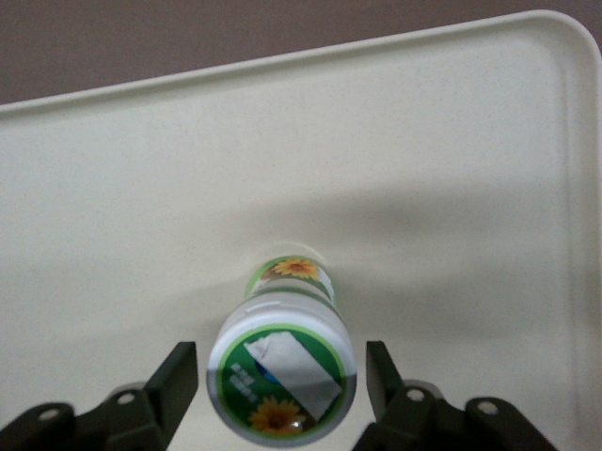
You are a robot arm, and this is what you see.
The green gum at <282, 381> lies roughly three centimetres from the fingertips.
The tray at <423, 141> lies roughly thirteen centimetres from the fingertips.
